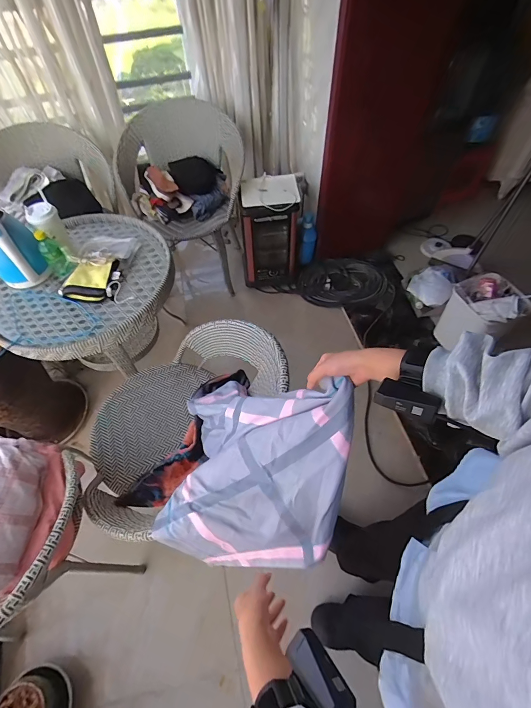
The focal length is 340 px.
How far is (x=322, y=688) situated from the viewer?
11.60 inches

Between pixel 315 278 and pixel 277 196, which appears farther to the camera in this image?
pixel 315 278

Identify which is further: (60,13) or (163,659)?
(60,13)

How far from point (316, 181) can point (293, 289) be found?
1.635ft

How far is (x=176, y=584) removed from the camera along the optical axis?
3.460ft

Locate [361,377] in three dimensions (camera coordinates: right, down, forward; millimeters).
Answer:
(136, 34, 484)

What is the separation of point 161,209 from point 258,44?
0.684m

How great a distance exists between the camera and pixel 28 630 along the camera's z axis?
101.2 centimetres

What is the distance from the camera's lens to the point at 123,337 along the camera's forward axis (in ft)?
3.066

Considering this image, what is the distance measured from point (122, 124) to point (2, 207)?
0.606m

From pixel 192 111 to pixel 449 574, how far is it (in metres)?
1.641

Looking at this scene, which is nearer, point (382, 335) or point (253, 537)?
point (253, 537)

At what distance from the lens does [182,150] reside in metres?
1.448

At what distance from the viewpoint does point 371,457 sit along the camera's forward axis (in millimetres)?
1225

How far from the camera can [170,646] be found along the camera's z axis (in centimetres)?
97.1

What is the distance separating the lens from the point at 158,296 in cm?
96.4

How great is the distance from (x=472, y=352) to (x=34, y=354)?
3.232 feet

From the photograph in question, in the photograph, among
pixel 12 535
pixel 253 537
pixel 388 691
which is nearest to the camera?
pixel 388 691

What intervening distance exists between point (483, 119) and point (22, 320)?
1952mm

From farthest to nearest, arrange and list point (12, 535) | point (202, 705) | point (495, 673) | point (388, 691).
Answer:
point (202, 705) > point (12, 535) > point (388, 691) > point (495, 673)

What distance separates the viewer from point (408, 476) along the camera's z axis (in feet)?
3.945

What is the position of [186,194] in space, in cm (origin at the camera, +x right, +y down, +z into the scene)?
(-33.9, -67.7, 142.7)

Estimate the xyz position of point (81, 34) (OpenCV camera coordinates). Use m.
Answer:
(-0.669, -1.158, 1.216)
